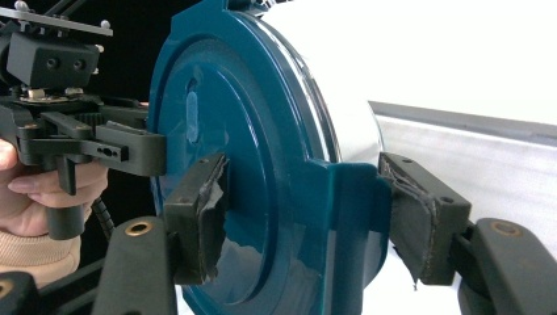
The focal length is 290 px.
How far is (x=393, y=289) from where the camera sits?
0.297m

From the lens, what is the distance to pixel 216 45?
101 millimetres

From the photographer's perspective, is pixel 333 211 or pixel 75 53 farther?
pixel 75 53

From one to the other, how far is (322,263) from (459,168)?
31.9 centimetres

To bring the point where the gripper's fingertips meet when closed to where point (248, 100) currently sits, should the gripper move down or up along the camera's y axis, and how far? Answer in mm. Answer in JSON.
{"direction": "up", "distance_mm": 24}

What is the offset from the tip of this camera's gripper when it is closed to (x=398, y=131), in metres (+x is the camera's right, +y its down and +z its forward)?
(0.158, -0.041, 0.281)

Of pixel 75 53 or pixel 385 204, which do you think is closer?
pixel 385 204

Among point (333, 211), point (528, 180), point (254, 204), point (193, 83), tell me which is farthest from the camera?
point (528, 180)

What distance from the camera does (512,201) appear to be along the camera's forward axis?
27.5cm

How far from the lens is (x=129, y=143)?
0.152 meters

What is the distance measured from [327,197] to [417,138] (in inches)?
13.86

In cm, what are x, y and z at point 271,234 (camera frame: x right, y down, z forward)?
(-0.2, 2.2, 8.2)

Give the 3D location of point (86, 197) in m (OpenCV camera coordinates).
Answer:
(-0.156, 0.033, 0.230)

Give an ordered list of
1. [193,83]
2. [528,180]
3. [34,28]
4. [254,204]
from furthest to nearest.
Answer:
[528,180] > [34,28] > [193,83] > [254,204]

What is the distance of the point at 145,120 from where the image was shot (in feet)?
0.697

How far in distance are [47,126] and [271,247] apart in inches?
6.39

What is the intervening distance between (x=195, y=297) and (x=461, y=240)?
0.147m

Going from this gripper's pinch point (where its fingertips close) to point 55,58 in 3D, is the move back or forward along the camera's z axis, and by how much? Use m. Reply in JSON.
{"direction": "forward", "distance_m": 0.080}

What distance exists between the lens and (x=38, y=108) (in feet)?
0.589

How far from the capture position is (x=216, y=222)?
0.075 metres

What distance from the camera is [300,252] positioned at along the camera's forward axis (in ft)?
0.243

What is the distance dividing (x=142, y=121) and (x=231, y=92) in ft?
0.489

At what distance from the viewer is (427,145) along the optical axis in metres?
0.358

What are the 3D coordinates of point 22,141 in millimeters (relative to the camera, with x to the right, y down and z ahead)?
(-133, -8, 148)

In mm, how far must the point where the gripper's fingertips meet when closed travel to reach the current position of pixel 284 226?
36

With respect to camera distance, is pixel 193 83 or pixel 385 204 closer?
pixel 385 204
